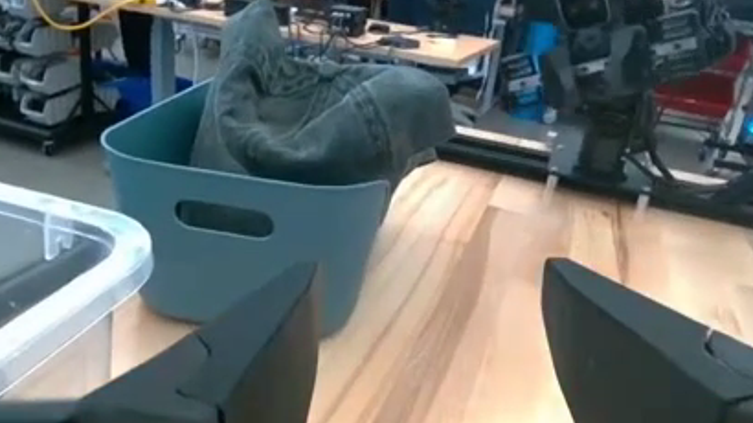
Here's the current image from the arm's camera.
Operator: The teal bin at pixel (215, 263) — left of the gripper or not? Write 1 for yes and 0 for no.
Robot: 1
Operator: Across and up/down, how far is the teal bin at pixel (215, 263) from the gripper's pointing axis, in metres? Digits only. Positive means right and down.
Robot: (-0.113, 0.115)
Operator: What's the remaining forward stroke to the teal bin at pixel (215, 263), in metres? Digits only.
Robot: 0.233
